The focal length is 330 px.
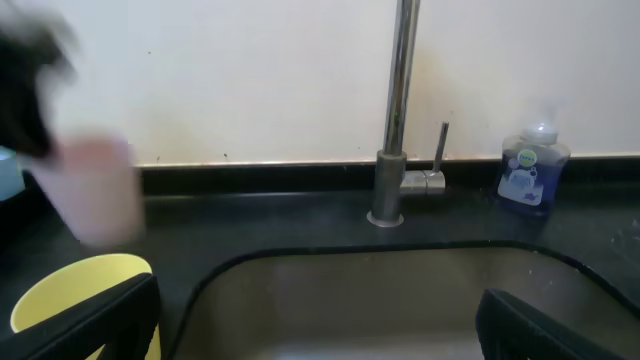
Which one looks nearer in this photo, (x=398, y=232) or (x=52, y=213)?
(x=398, y=232)

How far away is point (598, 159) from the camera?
544mm

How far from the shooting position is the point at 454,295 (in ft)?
1.406

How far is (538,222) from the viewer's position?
0.447m

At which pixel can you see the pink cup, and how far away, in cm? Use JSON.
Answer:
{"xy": [100, 190], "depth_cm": 31.3}

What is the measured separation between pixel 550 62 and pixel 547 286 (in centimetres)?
33.0

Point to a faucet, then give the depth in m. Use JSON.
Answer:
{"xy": [401, 110], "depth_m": 0.388}

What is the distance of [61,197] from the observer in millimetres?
305

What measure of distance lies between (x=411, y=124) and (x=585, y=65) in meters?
0.277

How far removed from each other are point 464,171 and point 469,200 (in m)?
0.056

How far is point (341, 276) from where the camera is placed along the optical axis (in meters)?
0.405

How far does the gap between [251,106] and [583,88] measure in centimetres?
51.7

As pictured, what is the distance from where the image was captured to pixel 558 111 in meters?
0.524

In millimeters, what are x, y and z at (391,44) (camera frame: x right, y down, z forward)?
(102, -194, 457)

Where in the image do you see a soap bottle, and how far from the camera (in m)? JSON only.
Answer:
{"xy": [534, 164], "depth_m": 0.446}

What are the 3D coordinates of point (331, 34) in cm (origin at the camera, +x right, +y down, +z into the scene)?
(1.8, -20.3, 44.6)

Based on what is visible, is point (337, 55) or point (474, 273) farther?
point (337, 55)

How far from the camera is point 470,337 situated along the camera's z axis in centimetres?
45.1

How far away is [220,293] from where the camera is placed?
356 millimetres

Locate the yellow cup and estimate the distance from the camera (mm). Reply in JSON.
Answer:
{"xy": [80, 290], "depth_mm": 244}

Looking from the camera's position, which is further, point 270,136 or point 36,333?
point 270,136
